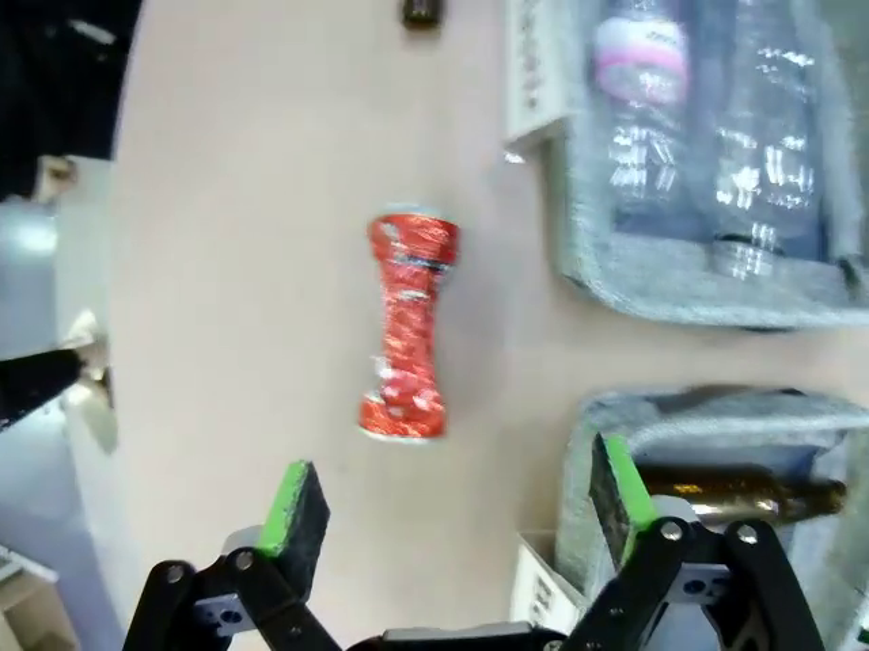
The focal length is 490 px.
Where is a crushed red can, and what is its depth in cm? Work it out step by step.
Position in the image: (414, 244)
Edge pixels: (403, 441), (414, 208)
Size in pixels = √((414 - 403)² + (441 - 208)²) = 233 px
Actual size ≈ 12.1 cm
Depth = focal length · actual size / size in pixels = 490 · 12.1 / 233 = 25.4 cm
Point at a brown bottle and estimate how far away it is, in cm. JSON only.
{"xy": [725, 494], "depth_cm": 24.6}
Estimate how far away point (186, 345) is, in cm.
31.3
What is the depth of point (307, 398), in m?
0.308
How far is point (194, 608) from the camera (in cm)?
8.5
